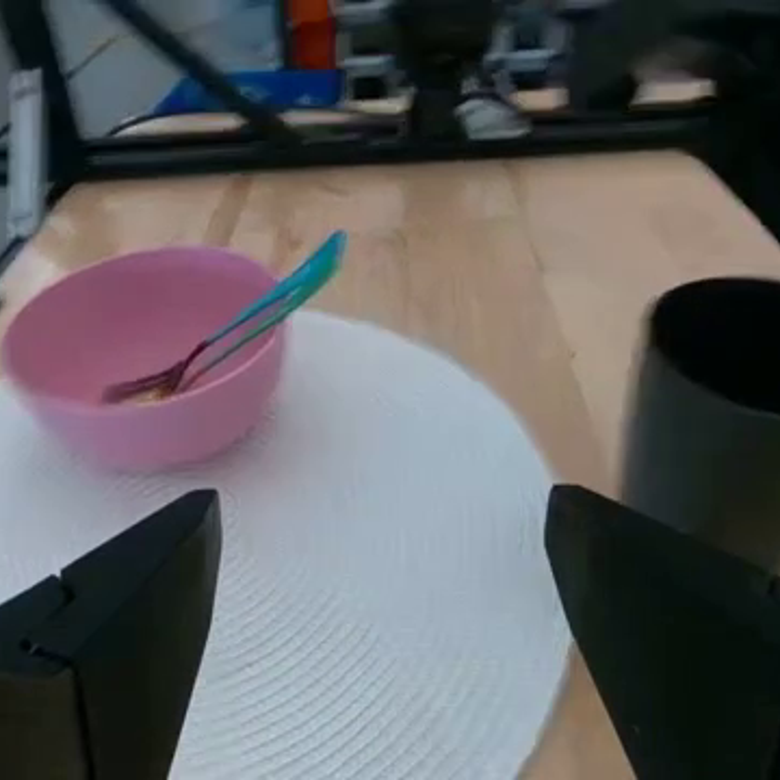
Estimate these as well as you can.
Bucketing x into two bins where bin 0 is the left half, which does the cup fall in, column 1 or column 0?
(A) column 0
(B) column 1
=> (B)
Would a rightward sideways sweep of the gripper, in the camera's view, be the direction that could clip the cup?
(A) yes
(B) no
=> (A)
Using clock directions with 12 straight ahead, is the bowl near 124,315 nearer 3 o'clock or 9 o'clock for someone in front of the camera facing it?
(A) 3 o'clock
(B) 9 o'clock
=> (A)
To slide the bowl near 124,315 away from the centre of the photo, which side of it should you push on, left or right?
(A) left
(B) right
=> (B)
